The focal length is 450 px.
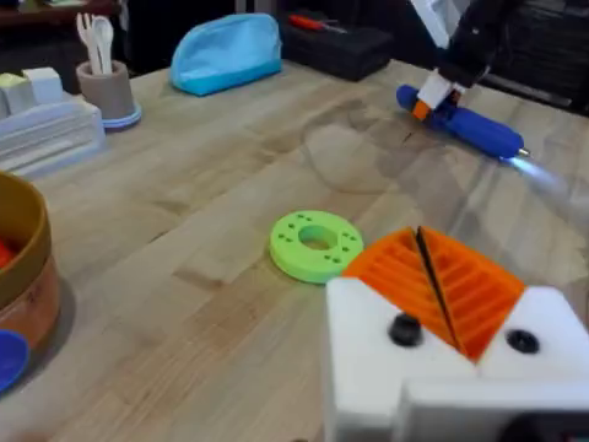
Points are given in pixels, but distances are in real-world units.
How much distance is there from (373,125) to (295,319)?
16.08 inches

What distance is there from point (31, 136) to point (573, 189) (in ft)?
2.180

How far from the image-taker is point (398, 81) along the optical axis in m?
0.855

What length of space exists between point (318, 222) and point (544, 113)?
1.997 feet

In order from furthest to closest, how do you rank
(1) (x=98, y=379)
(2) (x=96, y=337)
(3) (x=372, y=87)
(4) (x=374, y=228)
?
(3) (x=372, y=87), (4) (x=374, y=228), (2) (x=96, y=337), (1) (x=98, y=379)

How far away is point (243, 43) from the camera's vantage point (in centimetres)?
72.9

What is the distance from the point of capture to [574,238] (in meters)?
0.500

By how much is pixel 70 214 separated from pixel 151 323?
0.546ft

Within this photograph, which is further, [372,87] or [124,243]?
[372,87]

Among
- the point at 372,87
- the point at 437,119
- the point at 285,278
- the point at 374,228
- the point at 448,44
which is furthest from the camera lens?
the point at 372,87

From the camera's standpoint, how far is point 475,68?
1.896 feet

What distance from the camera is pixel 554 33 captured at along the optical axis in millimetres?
1563

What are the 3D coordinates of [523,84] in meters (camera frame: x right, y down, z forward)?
(0.865, -0.517, 1.673)

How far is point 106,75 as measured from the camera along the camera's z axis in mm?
552

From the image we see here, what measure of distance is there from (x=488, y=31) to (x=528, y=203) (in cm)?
21.7

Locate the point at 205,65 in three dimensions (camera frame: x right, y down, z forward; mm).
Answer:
(-135, -236, 687)

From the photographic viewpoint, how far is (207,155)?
0.556 meters

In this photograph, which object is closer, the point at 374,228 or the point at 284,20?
the point at 374,228

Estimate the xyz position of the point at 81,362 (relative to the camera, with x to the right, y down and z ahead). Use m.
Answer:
(-0.148, 0.098, 0.313)

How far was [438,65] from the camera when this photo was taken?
0.594m

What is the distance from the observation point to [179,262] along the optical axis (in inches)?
15.86

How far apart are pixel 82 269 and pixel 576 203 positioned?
573 millimetres

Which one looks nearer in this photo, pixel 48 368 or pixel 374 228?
pixel 48 368
